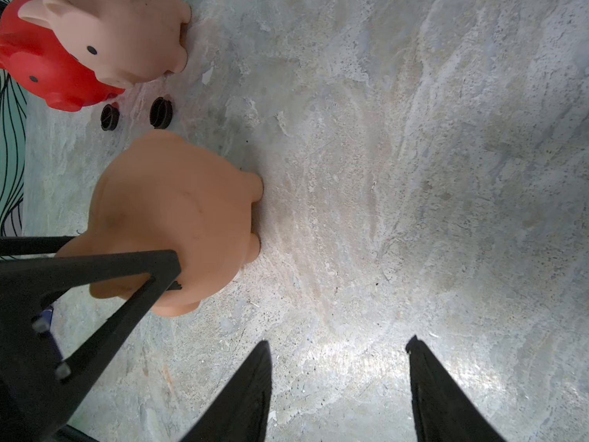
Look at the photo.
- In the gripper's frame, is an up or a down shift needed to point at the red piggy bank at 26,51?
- Up
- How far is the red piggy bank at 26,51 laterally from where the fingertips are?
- Left: 0.328 m
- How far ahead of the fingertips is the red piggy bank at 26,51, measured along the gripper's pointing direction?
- 0.249 m
